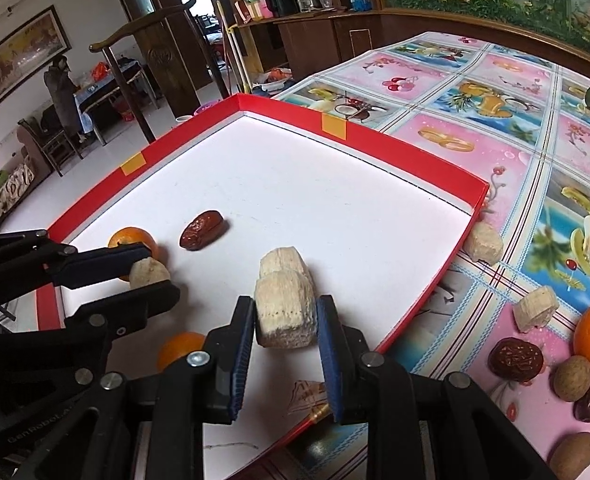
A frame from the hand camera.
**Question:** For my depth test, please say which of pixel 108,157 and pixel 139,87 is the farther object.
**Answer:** pixel 139,87

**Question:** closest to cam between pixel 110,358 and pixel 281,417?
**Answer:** pixel 281,417

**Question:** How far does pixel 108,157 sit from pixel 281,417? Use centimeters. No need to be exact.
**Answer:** 314 cm

